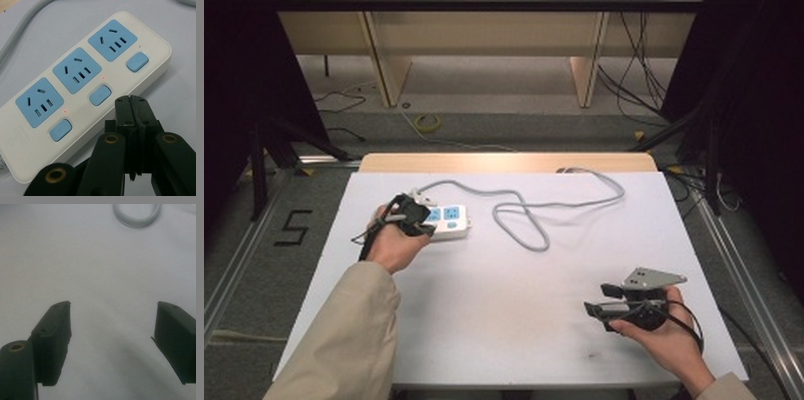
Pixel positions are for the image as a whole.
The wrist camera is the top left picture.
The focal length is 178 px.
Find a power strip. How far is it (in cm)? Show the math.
Pixel: (82, 93)
Edge pixels: (4, 159), (155, 32)
Apparent size = sqrt((155 - 4)^2 + (159 - 32)^2) = 197 px
Actual size ≈ 16.5 cm
Depth = focal length * actual size / apparent size = 178 * 16.5 / 197 = 14.9 cm
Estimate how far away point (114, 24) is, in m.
0.17
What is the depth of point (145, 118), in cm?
8.6
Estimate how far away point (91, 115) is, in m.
0.14
